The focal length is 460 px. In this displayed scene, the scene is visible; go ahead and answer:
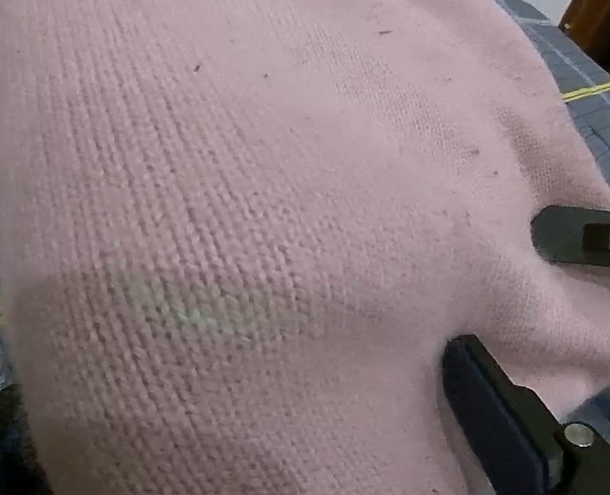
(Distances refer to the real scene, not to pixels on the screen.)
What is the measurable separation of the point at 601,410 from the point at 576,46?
1.457ft

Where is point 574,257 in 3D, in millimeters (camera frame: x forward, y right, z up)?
(144, 97, -5)

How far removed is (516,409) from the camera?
8.2 cm

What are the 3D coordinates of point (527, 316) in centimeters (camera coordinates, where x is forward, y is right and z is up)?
(12.5, 6.7, -2.2)

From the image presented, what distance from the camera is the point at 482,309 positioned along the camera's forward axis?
0.12 meters

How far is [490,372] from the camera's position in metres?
0.10

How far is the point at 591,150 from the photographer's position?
0.28 meters

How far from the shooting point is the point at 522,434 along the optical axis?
0.08m

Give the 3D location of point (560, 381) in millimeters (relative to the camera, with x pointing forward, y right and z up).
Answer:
(132, 86, -47)

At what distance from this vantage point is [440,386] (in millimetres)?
106

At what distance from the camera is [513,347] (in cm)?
12.5

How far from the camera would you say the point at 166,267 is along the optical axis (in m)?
0.07

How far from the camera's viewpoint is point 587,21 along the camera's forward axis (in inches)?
26.14
